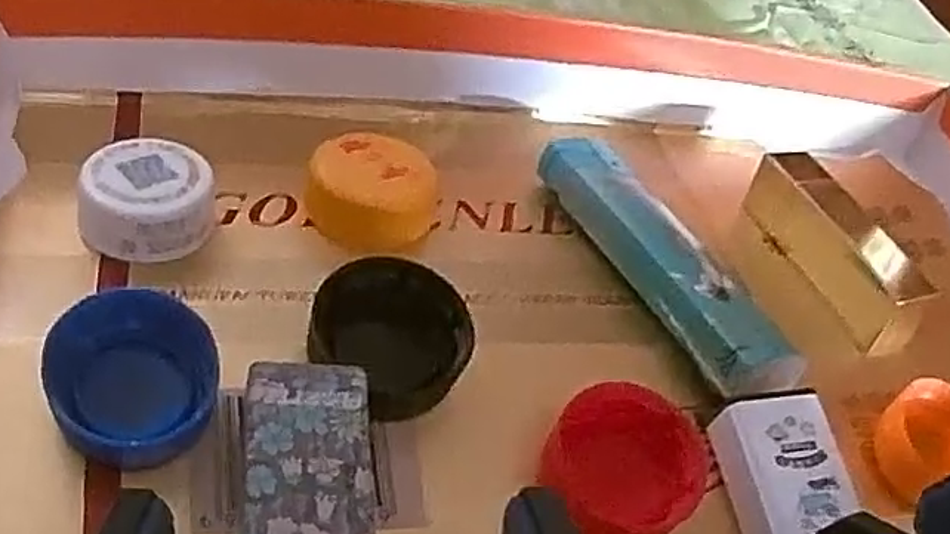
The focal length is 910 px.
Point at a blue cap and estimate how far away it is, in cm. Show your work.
Location: (127, 361)
Edge pixels: (42, 378), (218, 378)
Size in the image = 218 - 42 = 176 px
True size: about 3.0 cm
Depth = focal length * true size / size in the image = 910 * 3.0 / 176 = 15.5 cm
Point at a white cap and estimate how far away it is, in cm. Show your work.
Location: (144, 194)
Edge pixels: (77, 200), (215, 200)
Size in the image = 215 - 77 = 138 px
True size: about 2.9 cm
Depth = focal length * true size / size in the image = 910 * 2.9 / 138 = 19.1 cm
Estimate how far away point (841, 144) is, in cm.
26.1
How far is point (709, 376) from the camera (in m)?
0.177
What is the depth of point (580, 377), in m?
0.180
